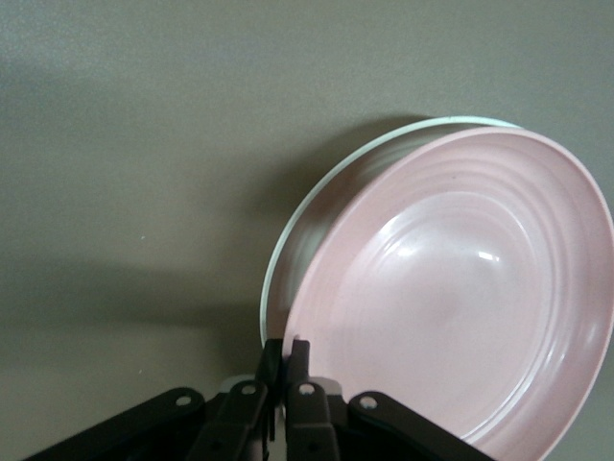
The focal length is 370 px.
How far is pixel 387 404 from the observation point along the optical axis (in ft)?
0.359

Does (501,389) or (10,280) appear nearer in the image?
(10,280)

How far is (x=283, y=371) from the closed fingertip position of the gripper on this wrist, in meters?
0.022

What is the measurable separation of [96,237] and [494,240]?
198mm

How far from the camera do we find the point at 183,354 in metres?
0.200

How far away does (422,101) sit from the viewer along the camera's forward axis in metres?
0.186

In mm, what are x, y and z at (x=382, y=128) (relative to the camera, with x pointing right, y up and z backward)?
(36, 53, -186)

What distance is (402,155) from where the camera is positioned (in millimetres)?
184

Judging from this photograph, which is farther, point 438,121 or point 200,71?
point 438,121

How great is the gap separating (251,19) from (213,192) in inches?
3.06

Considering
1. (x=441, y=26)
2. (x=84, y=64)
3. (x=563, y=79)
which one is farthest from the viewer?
(x=563, y=79)

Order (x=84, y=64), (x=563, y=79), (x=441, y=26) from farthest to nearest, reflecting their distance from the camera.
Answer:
(x=563, y=79) → (x=441, y=26) → (x=84, y=64)

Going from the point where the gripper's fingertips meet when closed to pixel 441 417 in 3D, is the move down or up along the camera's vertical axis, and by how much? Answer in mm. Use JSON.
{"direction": "down", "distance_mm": 42}

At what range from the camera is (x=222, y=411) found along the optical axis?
0.103m

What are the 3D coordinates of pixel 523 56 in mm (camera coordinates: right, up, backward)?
(110, 92, -189)

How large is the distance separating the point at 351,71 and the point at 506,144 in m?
0.079

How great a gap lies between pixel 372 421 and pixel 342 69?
0.482 ft

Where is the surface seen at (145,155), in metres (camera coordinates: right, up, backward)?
(-0.074, 0.036, -0.167)

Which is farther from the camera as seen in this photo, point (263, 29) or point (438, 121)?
point (438, 121)

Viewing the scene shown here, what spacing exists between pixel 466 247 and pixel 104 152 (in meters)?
0.180

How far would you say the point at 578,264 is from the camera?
20.4 centimetres

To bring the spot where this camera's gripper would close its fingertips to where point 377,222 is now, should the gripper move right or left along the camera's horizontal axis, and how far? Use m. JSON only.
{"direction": "right", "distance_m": 0.043}

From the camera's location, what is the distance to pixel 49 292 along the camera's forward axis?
17.6 centimetres

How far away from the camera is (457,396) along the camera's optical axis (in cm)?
21.1

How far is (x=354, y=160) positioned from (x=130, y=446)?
144 millimetres

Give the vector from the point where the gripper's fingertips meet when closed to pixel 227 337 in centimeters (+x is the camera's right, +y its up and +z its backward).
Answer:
(-3.4, 0.6, -3.8)

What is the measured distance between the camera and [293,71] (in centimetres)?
16.9
